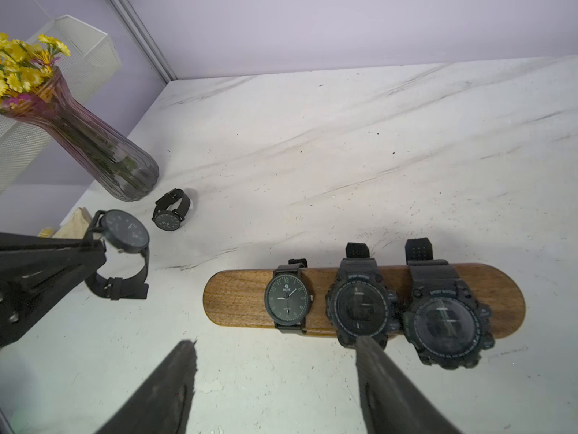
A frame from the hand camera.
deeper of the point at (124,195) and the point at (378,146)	the point at (124,195)
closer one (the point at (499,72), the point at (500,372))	the point at (500,372)
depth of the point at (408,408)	2.6 inches
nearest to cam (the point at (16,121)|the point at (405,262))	the point at (405,262)
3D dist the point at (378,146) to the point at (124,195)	18.4 inches
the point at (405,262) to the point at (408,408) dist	9.8 inches
